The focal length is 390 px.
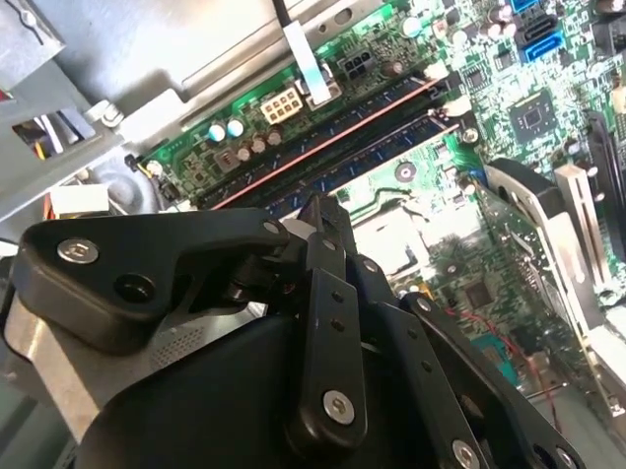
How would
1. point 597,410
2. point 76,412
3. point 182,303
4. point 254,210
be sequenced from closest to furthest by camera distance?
point 76,412
point 182,303
point 254,210
point 597,410

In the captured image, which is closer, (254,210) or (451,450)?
(451,450)

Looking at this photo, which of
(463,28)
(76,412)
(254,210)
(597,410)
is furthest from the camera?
(597,410)

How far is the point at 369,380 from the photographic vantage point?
0.081 meters

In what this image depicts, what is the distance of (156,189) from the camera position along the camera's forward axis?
21.6cm

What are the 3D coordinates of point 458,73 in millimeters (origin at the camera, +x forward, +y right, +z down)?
(196, 74, -81)

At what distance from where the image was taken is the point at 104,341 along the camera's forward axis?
0.065 m

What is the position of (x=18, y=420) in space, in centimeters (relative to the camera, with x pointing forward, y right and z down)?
(19.3, -14.7, 9.3)

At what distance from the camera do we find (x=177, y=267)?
8.5 cm

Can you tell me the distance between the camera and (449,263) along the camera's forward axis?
0.250 meters

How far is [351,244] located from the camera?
13.6 centimetres

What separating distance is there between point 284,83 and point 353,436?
174 mm

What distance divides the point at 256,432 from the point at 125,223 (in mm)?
50

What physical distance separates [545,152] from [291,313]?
0.638 feet

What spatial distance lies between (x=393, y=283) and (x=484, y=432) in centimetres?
16.8

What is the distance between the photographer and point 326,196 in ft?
0.506

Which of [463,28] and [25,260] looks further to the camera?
[463,28]

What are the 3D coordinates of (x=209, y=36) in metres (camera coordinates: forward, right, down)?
(0.200, -0.053, -0.102)

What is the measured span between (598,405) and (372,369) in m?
0.223

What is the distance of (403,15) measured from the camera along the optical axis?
0.182 meters

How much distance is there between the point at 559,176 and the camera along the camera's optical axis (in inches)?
8.61

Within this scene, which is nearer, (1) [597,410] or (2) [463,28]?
(2) [463,28]
